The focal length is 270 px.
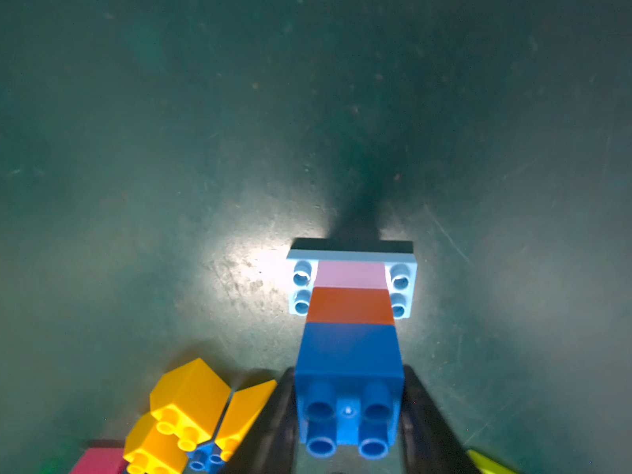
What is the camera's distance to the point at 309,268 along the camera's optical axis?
13.0 centimetres

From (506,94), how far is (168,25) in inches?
5.21

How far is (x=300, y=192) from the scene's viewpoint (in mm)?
124

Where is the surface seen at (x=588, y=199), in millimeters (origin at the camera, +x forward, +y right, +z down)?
(110, 124, -16)

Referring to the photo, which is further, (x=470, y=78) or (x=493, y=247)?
(x=493, y=247)

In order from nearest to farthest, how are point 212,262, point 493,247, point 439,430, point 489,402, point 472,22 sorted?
point 439,430, point 472,22, point 493,247, point 212,262, point 489,402

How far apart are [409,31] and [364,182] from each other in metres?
0.06

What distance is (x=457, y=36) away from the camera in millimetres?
93

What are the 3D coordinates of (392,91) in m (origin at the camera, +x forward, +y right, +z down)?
(0.103, 0.031, -0.054)

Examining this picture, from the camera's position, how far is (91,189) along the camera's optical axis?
0.443 feet

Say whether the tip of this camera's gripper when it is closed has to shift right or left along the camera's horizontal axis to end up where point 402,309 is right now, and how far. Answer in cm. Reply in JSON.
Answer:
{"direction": "right", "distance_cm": 3.5}

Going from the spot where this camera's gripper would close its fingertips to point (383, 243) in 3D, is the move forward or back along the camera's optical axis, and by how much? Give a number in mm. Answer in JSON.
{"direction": "forward", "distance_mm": 35}

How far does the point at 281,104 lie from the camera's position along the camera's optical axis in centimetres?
11.0

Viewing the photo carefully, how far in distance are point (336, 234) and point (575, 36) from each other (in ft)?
0.38

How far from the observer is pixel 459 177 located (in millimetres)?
113

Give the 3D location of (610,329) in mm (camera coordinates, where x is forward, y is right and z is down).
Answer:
(136, 167, 49)

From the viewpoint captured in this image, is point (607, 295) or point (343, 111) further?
point (607, 295)

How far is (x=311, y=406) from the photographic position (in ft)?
0.25

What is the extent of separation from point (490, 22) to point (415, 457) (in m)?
0.14

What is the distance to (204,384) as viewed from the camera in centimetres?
17.1

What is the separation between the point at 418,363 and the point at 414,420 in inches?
3.74

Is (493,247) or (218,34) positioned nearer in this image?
(218,34)

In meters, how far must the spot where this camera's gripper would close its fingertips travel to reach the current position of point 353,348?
0.02

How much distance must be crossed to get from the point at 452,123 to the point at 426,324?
100 millimetres

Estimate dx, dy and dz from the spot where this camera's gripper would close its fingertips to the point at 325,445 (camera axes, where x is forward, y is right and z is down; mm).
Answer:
(-14, -6, 9)

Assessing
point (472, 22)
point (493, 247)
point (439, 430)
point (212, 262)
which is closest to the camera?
point (439, 430)

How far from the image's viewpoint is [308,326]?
0.307ft
